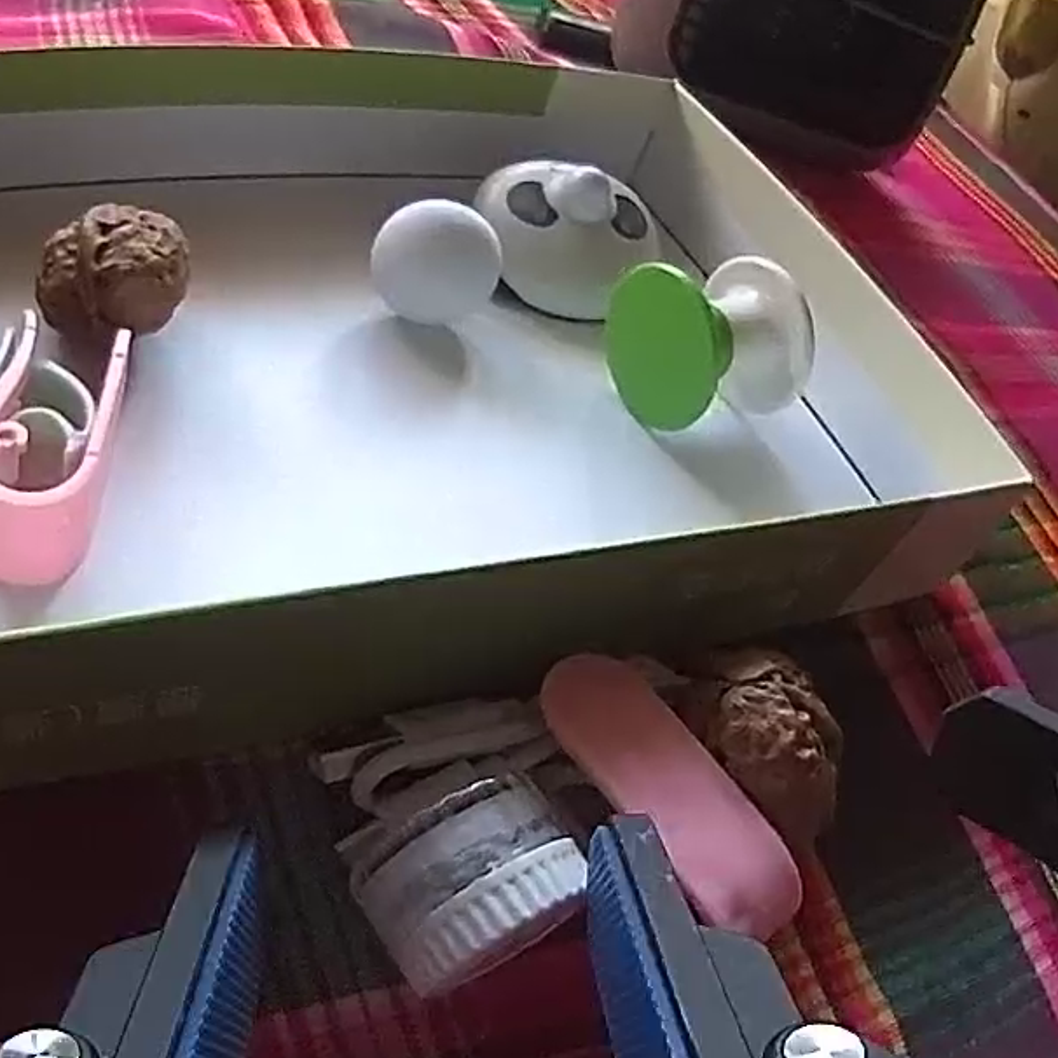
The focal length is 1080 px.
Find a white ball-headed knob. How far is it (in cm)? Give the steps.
Location: (437, 257)
Opposite edges: (370, 262), (500, 262)
Size in the image = 500 - 370 = 130 px
Actual size ≈ 2.6 cm
Distance = focal length * actual size / size in the image = 1080 * 2.6 / 130 = 21.6 cm
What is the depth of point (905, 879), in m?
0.165
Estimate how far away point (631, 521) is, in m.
0.197
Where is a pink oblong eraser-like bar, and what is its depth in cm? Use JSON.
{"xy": [611, 723], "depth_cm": 14.1}
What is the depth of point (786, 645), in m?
0.191
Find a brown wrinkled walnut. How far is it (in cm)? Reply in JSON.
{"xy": [117, 266], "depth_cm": 17.2}
